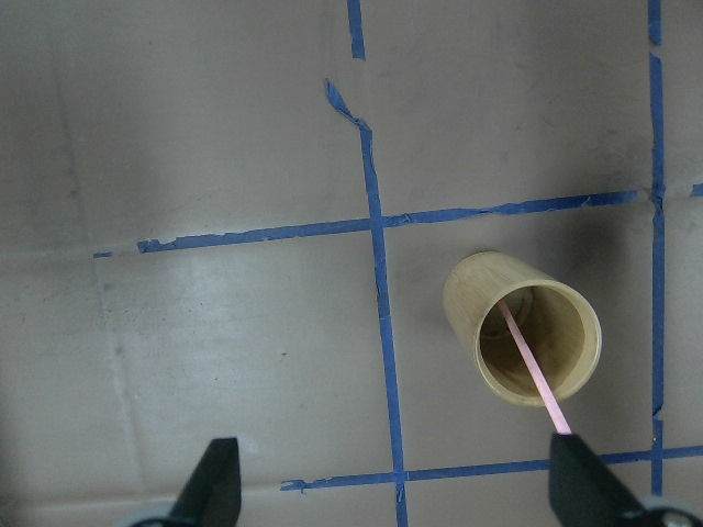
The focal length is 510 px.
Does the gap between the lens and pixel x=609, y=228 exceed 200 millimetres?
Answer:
Yes
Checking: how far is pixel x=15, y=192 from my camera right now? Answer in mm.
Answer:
439 millimetres.
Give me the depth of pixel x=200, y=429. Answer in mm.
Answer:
The depth is 474 millimetres.
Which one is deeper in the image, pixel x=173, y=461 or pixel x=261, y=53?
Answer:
That's pixel x=173, y=461.
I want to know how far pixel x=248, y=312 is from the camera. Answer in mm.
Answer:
About 453 millimetres from the camera.
